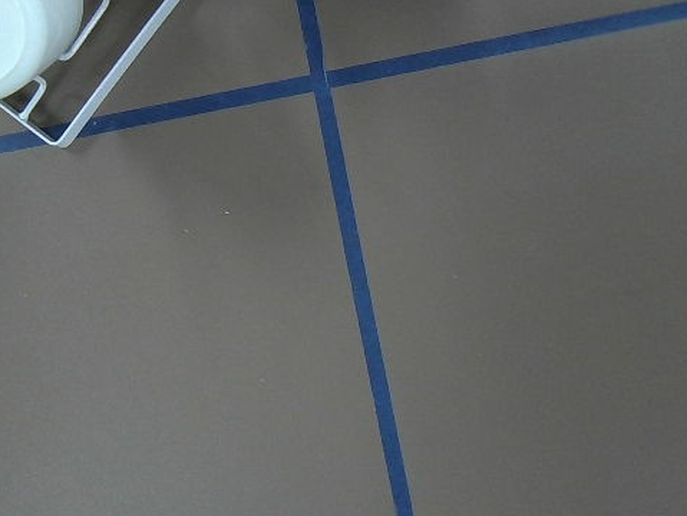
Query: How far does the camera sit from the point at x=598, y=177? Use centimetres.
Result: 38.8 centimetres
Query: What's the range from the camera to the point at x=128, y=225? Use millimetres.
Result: 379 millimetres
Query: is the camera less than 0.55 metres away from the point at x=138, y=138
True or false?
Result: true
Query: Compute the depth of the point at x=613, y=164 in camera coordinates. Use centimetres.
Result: 38.8 centimetres
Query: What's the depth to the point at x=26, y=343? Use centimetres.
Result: 38.1 centimetres
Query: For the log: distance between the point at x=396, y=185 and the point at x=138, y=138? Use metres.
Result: 0.150 metres
